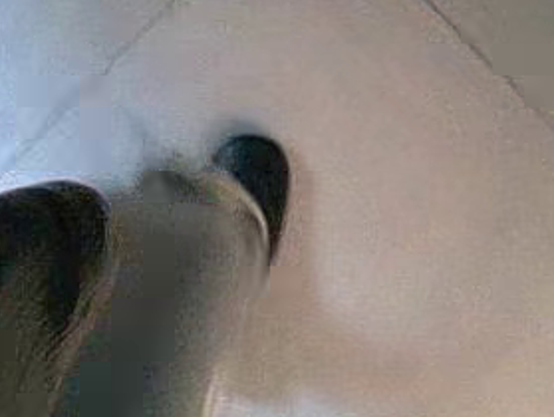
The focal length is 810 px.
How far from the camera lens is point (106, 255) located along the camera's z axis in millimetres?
108

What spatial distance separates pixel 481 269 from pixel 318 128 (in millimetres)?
168

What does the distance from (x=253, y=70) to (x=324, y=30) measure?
6.4cm

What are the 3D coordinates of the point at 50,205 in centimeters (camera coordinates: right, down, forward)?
(-2.5, 0.0, 9.0)

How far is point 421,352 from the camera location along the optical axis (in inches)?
25.31

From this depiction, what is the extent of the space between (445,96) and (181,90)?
206 millimetres

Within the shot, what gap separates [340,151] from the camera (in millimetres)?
625

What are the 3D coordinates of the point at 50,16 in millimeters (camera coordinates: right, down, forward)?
(-177, -150, 623)

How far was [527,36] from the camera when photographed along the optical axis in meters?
0.601

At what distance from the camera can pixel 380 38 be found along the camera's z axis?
611 mm

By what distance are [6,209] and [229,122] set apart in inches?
21.55

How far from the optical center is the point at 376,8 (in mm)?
608

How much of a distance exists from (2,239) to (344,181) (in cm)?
55.6

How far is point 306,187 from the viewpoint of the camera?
631 mm

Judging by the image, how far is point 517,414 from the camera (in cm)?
64.6

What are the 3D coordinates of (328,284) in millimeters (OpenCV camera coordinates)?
(41, 60, 639)

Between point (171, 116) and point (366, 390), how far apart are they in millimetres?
265

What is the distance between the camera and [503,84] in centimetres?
60.8
